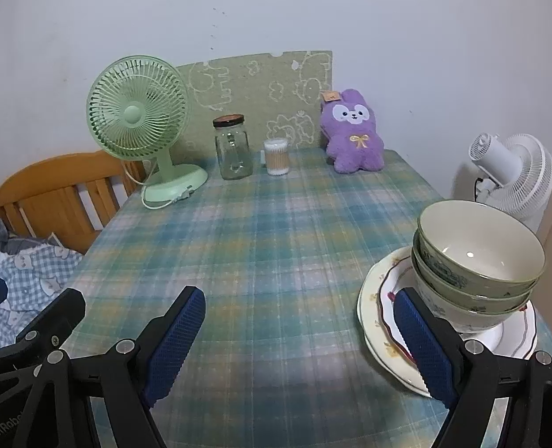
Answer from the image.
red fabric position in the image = Not found.
table position in the image = (283, 250)
